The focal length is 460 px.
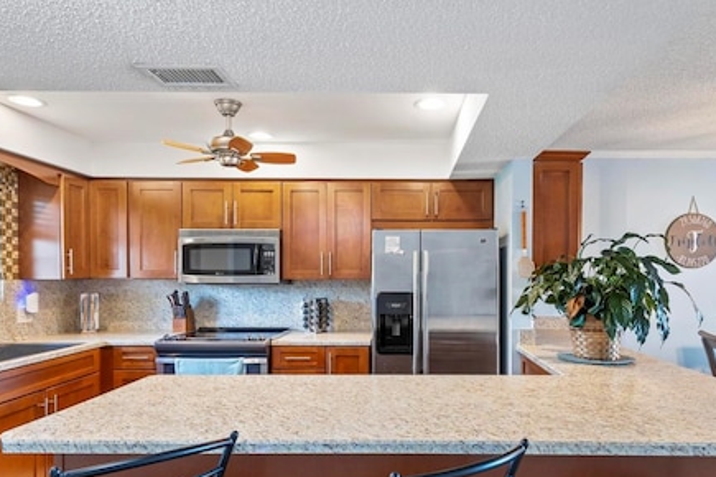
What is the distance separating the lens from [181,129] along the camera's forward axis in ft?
11.7

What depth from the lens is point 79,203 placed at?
3.89 m

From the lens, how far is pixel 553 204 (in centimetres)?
314

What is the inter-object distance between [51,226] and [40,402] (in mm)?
1414

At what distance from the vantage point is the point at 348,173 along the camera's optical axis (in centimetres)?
375

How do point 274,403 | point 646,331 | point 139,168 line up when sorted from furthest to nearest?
point 139,168 → point 646,331 → point 274,403

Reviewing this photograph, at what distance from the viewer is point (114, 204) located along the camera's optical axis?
396 centimetres

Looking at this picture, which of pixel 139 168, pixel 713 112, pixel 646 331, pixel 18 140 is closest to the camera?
pixel 646 331

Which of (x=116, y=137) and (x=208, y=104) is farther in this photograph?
(x=116, y=137)

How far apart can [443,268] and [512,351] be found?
75 centimetres

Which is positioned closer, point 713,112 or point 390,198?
point 713,112

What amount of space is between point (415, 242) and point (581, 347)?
4.79 feet

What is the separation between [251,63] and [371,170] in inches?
79.7

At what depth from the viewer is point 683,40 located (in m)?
1.86

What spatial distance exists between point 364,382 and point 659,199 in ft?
10.5

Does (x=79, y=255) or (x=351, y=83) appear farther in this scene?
(x=79, y=255)

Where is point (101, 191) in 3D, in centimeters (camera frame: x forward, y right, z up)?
(398, -202, 36)

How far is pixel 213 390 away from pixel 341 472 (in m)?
0.61

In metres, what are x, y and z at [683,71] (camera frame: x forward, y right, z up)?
(2.16, 1.62, 0.82)

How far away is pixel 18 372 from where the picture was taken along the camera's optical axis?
2703 millimetres

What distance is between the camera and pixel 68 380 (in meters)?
3.10

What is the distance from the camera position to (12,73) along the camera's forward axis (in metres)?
1.98

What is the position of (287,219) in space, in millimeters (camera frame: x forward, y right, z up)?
(3795, -543, 140)
